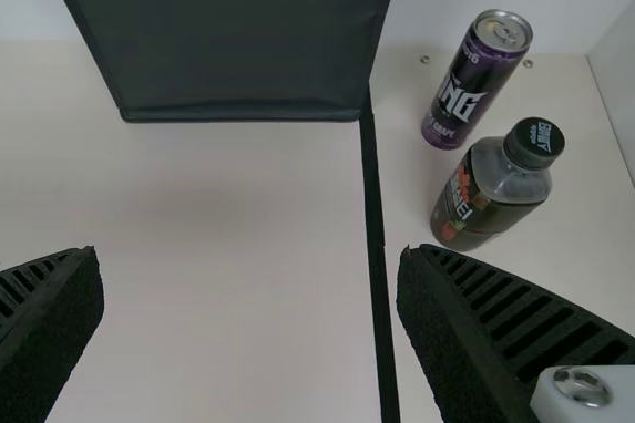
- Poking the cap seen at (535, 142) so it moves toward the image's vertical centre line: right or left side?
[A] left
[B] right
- B
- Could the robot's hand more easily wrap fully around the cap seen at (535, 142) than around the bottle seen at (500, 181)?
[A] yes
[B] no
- A
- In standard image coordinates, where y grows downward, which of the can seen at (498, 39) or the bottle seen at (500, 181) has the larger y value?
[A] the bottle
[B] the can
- A
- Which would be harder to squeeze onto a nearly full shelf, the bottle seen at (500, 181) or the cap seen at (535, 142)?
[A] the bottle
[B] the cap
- A
